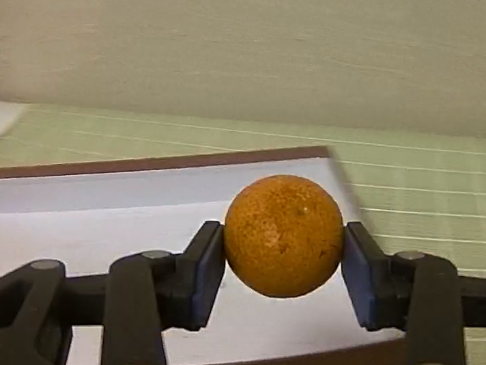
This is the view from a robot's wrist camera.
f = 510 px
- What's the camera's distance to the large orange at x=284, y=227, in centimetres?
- 13.4 centimeters.
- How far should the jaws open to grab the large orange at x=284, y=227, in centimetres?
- 3.3 centimeters.
